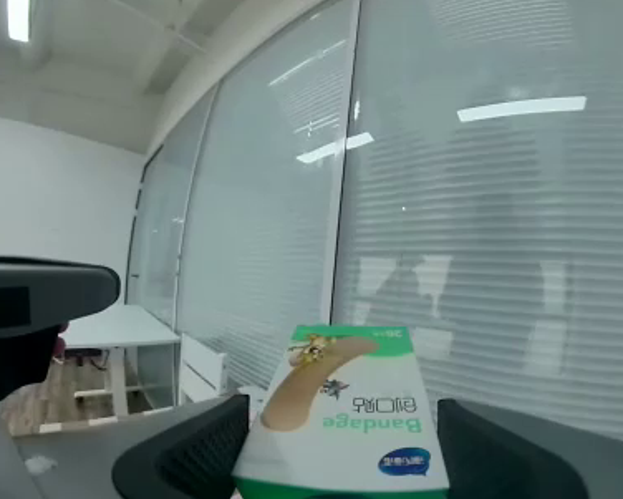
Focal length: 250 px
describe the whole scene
An indoor, office-like room with a wall of glass panels and horizontal blinds, with ceiling lights reflecting in the glass. A white table and a white chair stand on a wood-look floor at the left. In the foreground, two dark gripper fingers are on either side of a white and green box, and another dark device pokes in from the left edge.
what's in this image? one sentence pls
A wrist or gripper camera view of two dark gripper fingers around a white and green box, in a room with a long wall of glass panels and blinds.
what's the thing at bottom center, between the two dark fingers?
a bandage box
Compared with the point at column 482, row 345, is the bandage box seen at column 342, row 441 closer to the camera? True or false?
true
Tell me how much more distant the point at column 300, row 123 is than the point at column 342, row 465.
73.9 cm
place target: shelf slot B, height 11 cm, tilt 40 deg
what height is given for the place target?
11 cm
